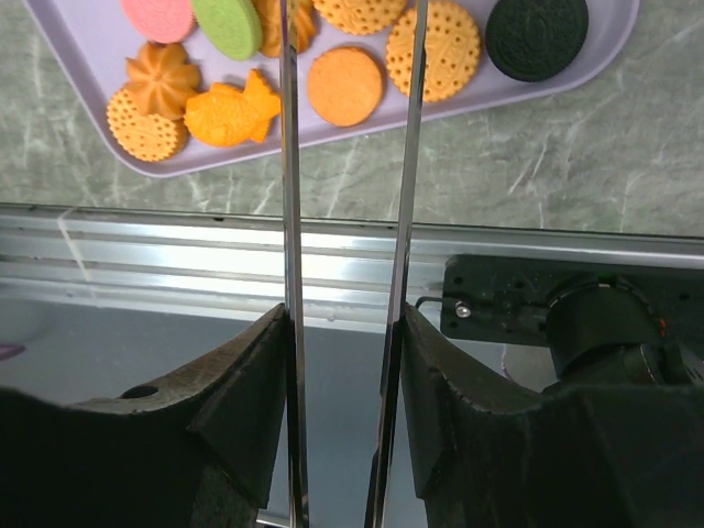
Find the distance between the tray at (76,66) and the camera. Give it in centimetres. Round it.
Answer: 26
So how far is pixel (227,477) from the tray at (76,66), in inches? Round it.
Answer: 11
